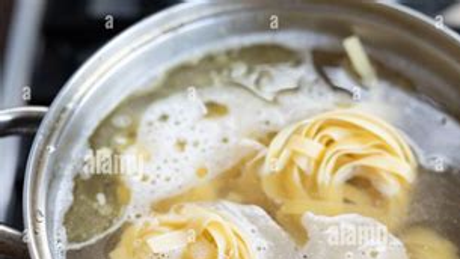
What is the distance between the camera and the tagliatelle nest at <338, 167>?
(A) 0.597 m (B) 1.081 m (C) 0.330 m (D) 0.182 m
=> (A) 0.597 m
